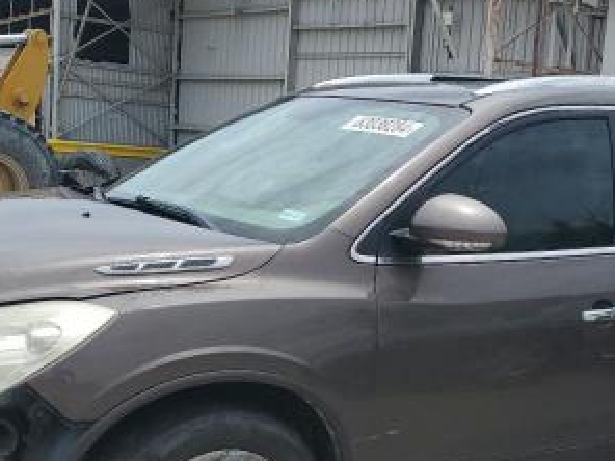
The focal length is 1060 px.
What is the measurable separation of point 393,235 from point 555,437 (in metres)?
0.97

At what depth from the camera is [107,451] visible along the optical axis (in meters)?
2.83

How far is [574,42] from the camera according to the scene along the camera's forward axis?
17.6 meters

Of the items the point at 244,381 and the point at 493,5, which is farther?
the point at 493,5

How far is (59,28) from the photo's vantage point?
23.1m

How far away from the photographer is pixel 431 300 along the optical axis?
3.28m

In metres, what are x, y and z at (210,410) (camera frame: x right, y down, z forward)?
(-0.27, 0.50, 2.96)

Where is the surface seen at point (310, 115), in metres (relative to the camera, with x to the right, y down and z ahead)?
(0.01, -0.44, 4.12)

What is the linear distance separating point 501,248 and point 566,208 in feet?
1.20

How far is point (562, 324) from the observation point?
3.52 metres

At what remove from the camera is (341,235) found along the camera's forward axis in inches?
127

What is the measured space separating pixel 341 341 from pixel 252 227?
1.63 feet

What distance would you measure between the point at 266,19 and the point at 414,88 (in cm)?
1881

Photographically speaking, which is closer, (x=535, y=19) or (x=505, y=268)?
(x=505, y=268)

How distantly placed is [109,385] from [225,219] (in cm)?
88

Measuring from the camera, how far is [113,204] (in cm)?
380

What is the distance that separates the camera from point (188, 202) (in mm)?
3710

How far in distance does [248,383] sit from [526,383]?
3.34 ft

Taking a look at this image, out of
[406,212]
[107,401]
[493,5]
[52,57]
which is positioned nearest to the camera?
[107,401]

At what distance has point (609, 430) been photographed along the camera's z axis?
3.72m

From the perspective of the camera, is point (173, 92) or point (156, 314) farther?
point (173, 92)

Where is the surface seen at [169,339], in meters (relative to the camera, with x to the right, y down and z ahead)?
(-0.37, 0.29, 2.84)

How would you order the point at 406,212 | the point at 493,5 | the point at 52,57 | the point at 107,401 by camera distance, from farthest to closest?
the point at 52,57
the point at 493,5
the point at 406,212
the point at 107,401
